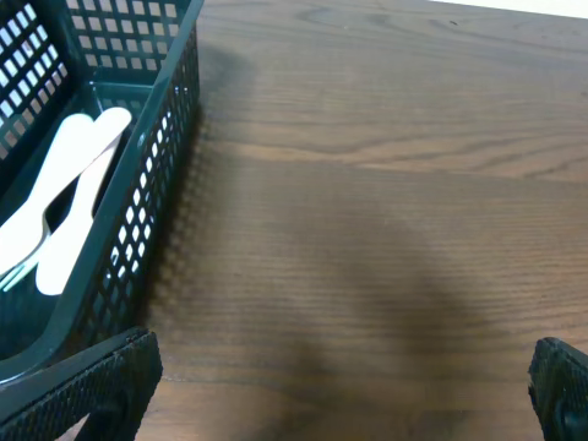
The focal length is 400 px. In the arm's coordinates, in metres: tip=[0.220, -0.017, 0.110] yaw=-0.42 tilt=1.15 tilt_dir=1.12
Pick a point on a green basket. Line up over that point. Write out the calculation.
Green basket: pixel (58, 56)
Spot straight below the gripper: below the image
Offset right in the image ≈ -0.219 m
Offset up in the image ≈ 0.258 m
Image right, in the arm's axes = (cos(yaw), sin(yaw)) = (cos(-0.42), sin(-0.42)) = (0.913, -0.408)
Image up, in the arm's axes = (-sin(yaw), cos(yaw)) = (0.408, 0.913)
Move = offset right × image right + offset up × image up = -0.219 × (0.913, -0.408) + 0.258 × (0.408, 0.913) = (-0.095, 0.325) m
Target = tip + move = (0.220, -0.017) + (-0.095, 0.325) = (0.125, 0.308) m
Length of the move = √((-0.095)² + 0.325²) = 0.339 m
Lined up before the move (within 0.02 m)? 0.339 ≥ 0.02, so no
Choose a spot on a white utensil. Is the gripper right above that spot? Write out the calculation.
White utensil: pixel (60, 250)
Spot straight below the gripper: below the image
Offset right in the image ≈ -0.153 m
Offset up in the image ≈ 0.096 m
Image right, in the arm's axes = (cos(yaw), sin(yaw)) = (cos(-0.42), sin(-0.42)) = (0.913, -0.408)
Image up, in the arm's axes = (-sin(yaw), cos(yaw)) = (0.408, 0.913)
Move = offset right × image right + offset up × image up = -0.153 × (0.913, -0.408) + 0.096 × (0.408, 0.913) = (-0.101, 0.150) m
Target = tip + move = (0.220, -0.017) + (-0.101, 0.150) = (0.119, 0.133) m
Length of the move = √((-0.101)² + 0.150²) = 0.181 m
Lined up (within 0.02 m)? 0.181 ≥ 0.02, so no
